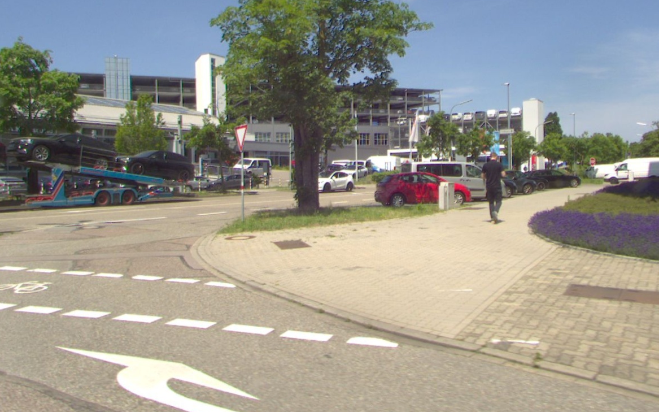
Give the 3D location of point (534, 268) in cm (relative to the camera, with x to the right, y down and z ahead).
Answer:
(313, 92, 847)

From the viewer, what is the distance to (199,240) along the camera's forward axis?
1394cm

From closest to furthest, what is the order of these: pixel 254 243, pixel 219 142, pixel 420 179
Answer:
pixel 254 243, pixel 420 179, pixel 219 142

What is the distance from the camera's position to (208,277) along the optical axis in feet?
30.5

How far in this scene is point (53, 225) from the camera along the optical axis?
17807 millimetres

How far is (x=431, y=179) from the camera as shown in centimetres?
2417

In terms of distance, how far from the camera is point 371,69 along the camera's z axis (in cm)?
2089

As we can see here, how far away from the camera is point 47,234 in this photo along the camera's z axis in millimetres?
15186

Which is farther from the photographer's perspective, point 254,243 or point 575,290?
point 254,243

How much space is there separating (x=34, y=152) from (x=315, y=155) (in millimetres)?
14255

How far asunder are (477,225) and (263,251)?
6.13 metres

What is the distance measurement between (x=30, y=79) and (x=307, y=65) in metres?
18.0

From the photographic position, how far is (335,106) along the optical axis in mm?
16785

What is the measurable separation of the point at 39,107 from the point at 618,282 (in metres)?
28.2

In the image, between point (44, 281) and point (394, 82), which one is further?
point (394, 82)

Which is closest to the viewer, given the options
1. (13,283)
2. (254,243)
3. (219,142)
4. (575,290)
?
(575,290)

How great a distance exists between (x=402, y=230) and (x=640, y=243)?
596 cm

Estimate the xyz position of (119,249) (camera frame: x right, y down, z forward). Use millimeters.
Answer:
(-4557, 899, 12144)

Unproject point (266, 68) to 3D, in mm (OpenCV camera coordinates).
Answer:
(-1845, -3913, 16283)

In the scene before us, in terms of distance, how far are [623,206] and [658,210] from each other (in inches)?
44.5

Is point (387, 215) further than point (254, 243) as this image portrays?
Yes

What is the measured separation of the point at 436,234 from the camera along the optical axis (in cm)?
1298

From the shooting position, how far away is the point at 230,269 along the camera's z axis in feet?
32.0
